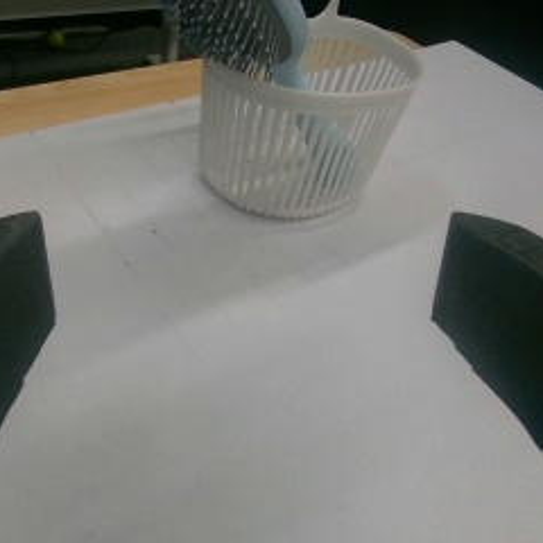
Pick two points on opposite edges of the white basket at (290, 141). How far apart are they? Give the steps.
Physical span: about 12.4 cm
Edges: (206, 64), (382, 152)
Span in the image = sqrt((382 - 206)^2 + (152 - 64)^2) = 197 px
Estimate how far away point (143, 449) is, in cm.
21.2
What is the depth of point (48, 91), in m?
0.439
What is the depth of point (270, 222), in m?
0.327
